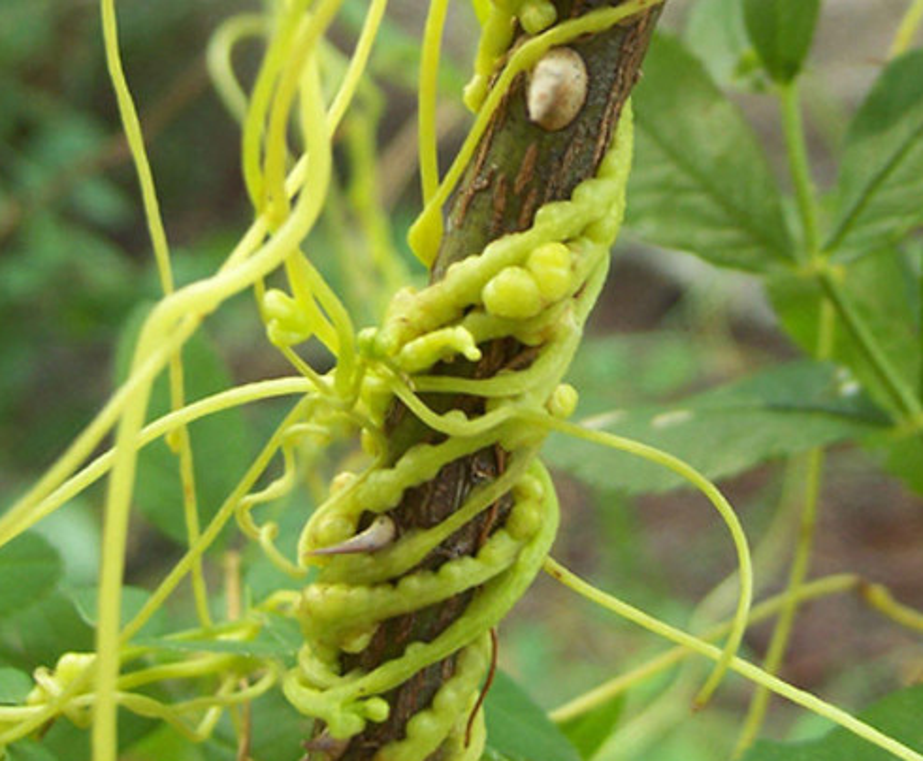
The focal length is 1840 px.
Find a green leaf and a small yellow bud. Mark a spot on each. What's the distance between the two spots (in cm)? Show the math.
Green leaf: pixel (726, 426), depth ≈ 21.8 cm
Small yellow bud: pixel (513, 294), depth ≈ 14.7 cm
Difference across the image ≈ 3.0 cm
Depth difference = 21.8 - 14.7 = 7.1 cm
Straight-line distance = √(difference across the image² + depth difference²) = √(3.0² + 7.1²) = 7.7 cm
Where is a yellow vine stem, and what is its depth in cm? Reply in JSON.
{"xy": [797, 562], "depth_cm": 25.0}
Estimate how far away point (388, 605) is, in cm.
15.6
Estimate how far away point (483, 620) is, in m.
0.158
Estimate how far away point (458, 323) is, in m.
0.152
